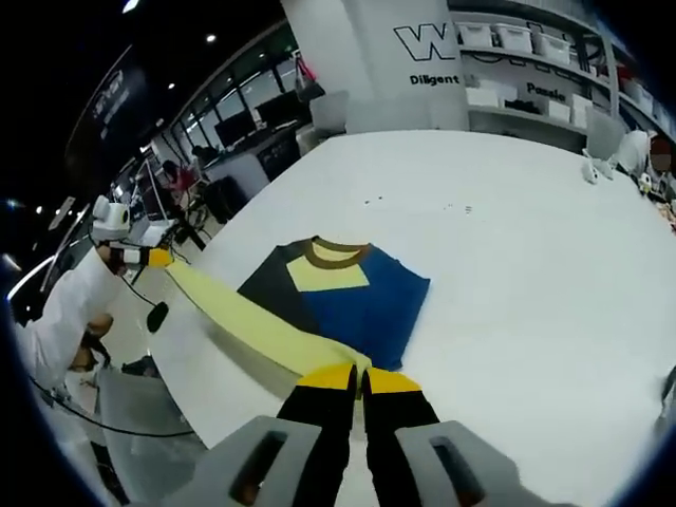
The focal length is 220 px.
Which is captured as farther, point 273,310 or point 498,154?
point 498,154

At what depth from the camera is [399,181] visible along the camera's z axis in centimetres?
53.0

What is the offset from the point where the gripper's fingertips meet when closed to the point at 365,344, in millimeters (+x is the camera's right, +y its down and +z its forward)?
(9, 49, 145)

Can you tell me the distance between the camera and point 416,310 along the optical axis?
28.2 centimetres

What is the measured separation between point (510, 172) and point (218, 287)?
67.7 centimetres

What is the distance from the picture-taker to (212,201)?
85.52 inches

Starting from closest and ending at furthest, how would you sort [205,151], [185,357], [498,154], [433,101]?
[185,357]
[498,154]
[433,101]
[205,151]

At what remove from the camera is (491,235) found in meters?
0.34

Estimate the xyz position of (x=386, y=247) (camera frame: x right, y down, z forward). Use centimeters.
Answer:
(6.3, -2.8, 38.4)

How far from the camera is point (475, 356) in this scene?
0.725 ft

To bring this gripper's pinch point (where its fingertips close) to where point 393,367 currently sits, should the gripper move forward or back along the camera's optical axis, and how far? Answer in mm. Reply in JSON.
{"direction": "forward", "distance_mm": 114}

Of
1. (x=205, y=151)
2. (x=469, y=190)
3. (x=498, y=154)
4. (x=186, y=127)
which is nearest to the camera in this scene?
(x=469, y=190)

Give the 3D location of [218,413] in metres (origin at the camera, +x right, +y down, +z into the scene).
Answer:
(-0.208, 0.236, 0.245)

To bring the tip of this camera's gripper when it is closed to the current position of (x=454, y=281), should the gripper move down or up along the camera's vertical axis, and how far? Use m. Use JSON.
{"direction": "up", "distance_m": 0.029}

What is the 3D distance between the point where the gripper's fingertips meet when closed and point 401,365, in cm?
14.2

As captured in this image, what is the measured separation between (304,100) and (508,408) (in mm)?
2752

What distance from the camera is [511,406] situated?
0.16 meters

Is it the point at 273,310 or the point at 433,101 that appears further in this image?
the point at 433,101

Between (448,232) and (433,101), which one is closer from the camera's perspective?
(448,232)

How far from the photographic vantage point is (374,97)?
1.85 meters

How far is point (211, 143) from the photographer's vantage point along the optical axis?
3896 millimetres

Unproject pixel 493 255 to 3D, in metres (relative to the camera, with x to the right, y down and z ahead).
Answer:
(0.232, -0.014, 0.307)

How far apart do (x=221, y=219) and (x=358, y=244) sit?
2.55 meters

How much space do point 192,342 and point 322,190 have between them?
0.51 metres

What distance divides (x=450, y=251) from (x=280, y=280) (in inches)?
11.91

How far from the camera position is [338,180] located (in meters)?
0.62

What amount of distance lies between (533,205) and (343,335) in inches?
18.39
